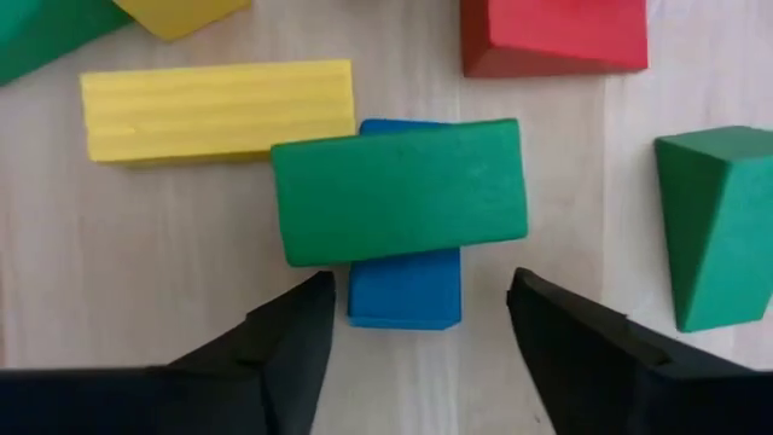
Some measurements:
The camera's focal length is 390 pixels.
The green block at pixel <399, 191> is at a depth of 4 inches.
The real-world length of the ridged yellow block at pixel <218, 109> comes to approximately 3 inches.
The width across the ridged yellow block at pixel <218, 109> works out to 1 inch.
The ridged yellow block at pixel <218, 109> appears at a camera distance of 4 inches.
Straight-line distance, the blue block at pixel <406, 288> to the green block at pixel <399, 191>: 1 inch.
